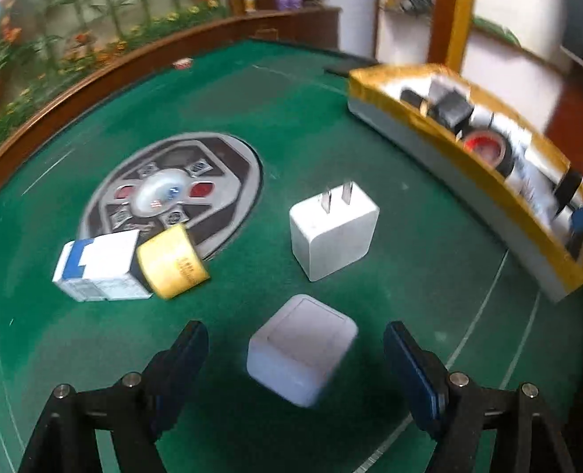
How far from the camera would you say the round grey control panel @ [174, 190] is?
22.7 cm
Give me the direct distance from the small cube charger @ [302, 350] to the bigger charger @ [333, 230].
6.0 cm
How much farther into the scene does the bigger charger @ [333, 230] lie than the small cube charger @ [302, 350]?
2.2 cm
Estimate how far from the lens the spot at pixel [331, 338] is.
12.0 cm
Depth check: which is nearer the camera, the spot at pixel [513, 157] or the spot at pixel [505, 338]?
the spot at pixel [505, 338]
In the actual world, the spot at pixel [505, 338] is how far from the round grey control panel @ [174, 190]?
28.6 cm
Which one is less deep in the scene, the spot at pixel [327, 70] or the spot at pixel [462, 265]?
the spot at pixel [462, 265]
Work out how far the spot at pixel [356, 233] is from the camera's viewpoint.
14.8 cm
